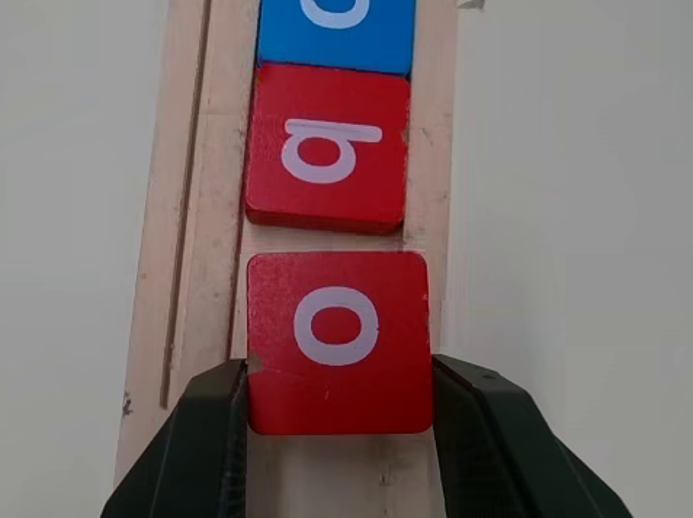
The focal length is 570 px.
How wide is the red block @ (339, 353) where the fingers would close on it?
1: 0.017 m
2: 0.006 m
3: 0.029 m
4: 0.010 m
3
The red block @ (339, 353) is how far from the camera?
1: 0.059 m
2: 0.093 m
2
Please give distance of the red block @ (339, 353) from the blue tile @ (365, 29).
1: 0.066 m
2: 0.007 m
3: 0.014 m
4: 0.031 m
1
What distance is the blue tile from the camera at?
1: 0.202 m
2: 0.112 m
2
